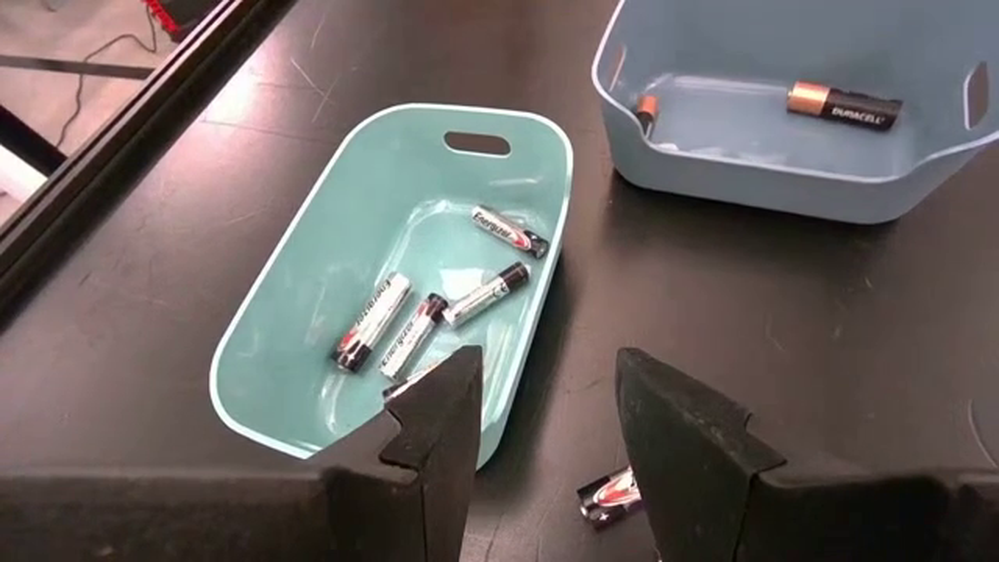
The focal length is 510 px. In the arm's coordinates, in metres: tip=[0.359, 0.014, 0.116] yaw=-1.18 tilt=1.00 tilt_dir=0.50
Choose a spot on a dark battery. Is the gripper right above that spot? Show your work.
Dark battery: pixel (609, 497)
Spot straight below the gripper: (576, 492)
Gap right in the image ≈ 0.011 m
Gap up in the image ≈ -0.004 m
Image right, in the arm's axes = (cos(yaw), sin(yaw)) = (cos(-1.18), sin(-1.18)) = (0.381, -0.925)
Image up, in the arm's axes = (-sin(yaw), cos(yaw)) = (0.925, 0.381)
Move = gap right × image right + gap up × image up = 0.011 × (0.381, -0.925) + (-0.004) × (0.925, 0.381) = (0.000, -0.012) m
Goal = tip + move = (0.359, 0.014) + (0.000, -0.012) = (0.359, 0.002) m
Distance to move = √(0.000² + (-0.012)²) = 0.012 m
Lined up (within 0.02 m)? 0.012 < 0.02, so yes
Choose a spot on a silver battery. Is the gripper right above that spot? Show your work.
Silver battery: pixel (504, 283)
Spot straight below the gripper: (576, 492)
Gap right in the image ≈ -0.023 m
Gap up in the image ≈ 0.085 m
Image right, in the arm's axes = (cos(yaw), sin(yaw)) = (cos(-1.18), sin(-1.18)) = (0.381, -0.925)
Image up, in the arm's axes = (-sin(yaw), cos(yaw)) = (0.925, 0.381)
Move = gap right × image right + gap up × image up = -0.023 × (0.381, -0.925) + 0.085 × (0.925, 0.381) = (0.070, 0.054) m
Goal = tip + move = (0.359, 0.014) + (0.070, 0.054) = (0.429, 0.068) m
Distance to move = √(0.070² + 0.054²) = 0.088 m
Lined up (within 0.02 m)? 0.088 ≥ 0.02, so no
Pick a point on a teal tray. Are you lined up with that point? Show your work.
Teal tray: pixel (383, 219)
Spot straight below the gripper: (576, 492)
Gap right in the image ≈ -0.081 m
Gap up in the image ≈ 0.123 m
Image right, in the arm's axes = (cos(yaw), sin(yaw)) = (cos(-1.18), sin(-1.18)) = (0.381, -0.925)
Image up, in the arm's axes = (-sin(yaw), cos(yaw)) = (0.925, 0.381)
Move = gap right × image right + gap up × image up = -0.081 × (0.381, -0.925) + 0.123 × (0.925, 0.381) = (0.083, 0.122) m
Goal = tip + move = (0.359, 0.014) + (0.083, 0.122) = (0.442, 0.136) m
Distance to move = √(0.083² + 0.122²) = 0.148 m
Lined up (within 0.02 m)? 0.148 ≥ 0.02, so no
